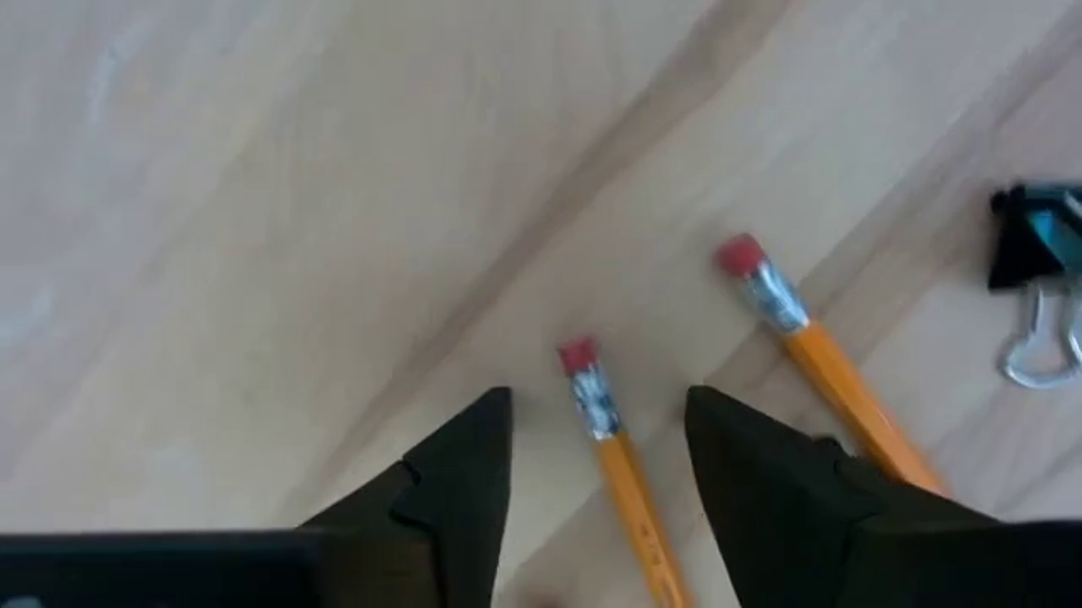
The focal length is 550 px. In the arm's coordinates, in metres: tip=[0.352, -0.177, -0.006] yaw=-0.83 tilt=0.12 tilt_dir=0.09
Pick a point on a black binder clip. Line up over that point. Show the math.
Black binder clip: at (1035, 208)
Where the gripper would land: (596, 406)
Error right in the image ≈ 0.083 m
Error up in the image ≈ 0.039 m
Image right, in the arm's axes = (cos(yaw), sin(yaw)) = (cos(-0.83), sin(-0.83)) = (0.675, -0.738)
Image up, in the arm's axes = (-sin(yaw), cos(yaw)) = (0.738, 0.675)
Move = error right · image right + error up · image up = 0.083 · (0.675, -0.738) + 0.039 · (0.738, 0.675) = (0.085, -0.035) m
Goal = tip + move = (0.352, -0.177) + (0.085, -0.035) = (0.437, -0.212) m
Length of the move = √(0.085² + (-0.035)²) = 0.092 m
Already lined up (within 0.02 m)? 0.092 ≥ 0.02, so no
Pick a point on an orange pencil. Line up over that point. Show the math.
Orange pencil: at (829, 369)
Where the gripper would land: (596, 406)
Error right in the image ≈ 0.044 m
Error up in the image ≈ 0.008 m
Image right, in the arm's axes = (cos(yaw), sin(yaw)) = (cos(-0.83), sin(-0.83)) = (0.675, -0.738)
Image up, in the arm's axes = (-sin(yaw), cos(yaw)) = (0.738, 0.675)
Move = error right · image right + error up · image up = 0.044 · (0.675, -0.738) + 0.008 · (0.738, 0.675) = (0.036, -0.027) m
Goal = tip + move = (0.352, -0.177) + (0.036, -0.027) = (0.388, -0.204) m
Length of the move = √(0.036² + (-0.027)²) = 0.045 m
Already lined up (within 0.02 m)? 0.045 ≥ 0.02, so no
